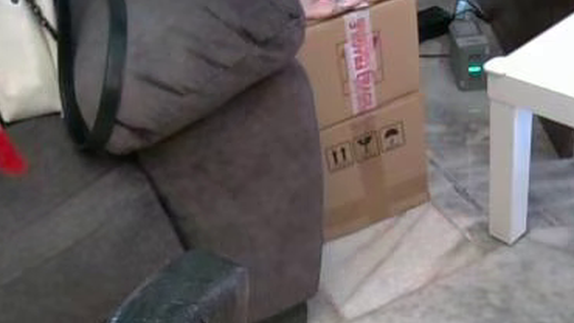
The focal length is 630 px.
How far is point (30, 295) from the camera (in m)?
0.70
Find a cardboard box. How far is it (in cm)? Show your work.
Position in the image: (357, 56)
Endpoints: (347, 14), (385, 102)
Size in pixels = √((385 - 347)² + (102 - 14)²) = 96 px
Actual size ≈ 15.8 cm
Depth = focal length · actual size / size in pixels = 630 · 15.8 / 96 = 103.7 cm
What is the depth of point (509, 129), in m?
0.94
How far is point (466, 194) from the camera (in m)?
1.22
